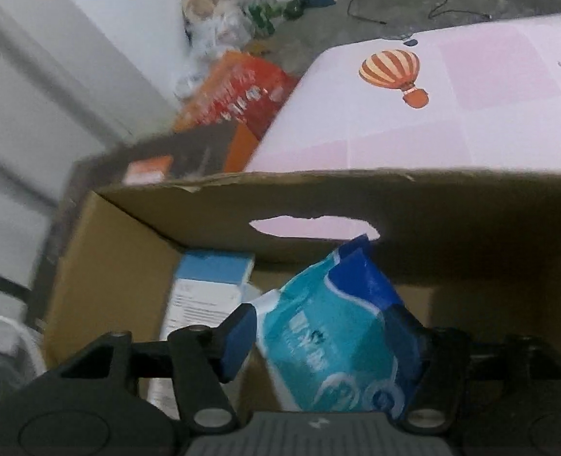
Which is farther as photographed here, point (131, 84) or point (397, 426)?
point (131, 84)

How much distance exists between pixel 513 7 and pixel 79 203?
4.403ft

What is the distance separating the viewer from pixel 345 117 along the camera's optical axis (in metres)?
0.317

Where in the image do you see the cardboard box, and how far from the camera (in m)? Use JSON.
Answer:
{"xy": [111, 242], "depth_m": 0.230}

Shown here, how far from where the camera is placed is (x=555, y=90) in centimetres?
22.2

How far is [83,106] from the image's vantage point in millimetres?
1284

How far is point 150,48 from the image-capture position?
4.102 feet

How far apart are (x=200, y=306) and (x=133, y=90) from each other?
50.72 inches

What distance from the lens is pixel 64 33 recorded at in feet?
3.389

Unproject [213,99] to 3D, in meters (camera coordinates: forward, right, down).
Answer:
(1.129, -0.228, -0.422)

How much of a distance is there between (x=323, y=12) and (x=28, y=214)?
1.333 metres

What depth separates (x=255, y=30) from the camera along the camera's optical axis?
1357mm

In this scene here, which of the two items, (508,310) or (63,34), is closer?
(508,310)

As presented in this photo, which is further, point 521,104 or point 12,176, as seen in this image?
point 12,176

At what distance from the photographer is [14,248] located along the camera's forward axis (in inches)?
38.03

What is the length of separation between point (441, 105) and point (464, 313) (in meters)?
0.183

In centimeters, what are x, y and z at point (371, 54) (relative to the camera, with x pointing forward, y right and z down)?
(34.0, 9.1, -18.3)

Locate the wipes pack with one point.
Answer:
(339, 329)

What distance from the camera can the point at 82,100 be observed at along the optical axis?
1278 millimetres
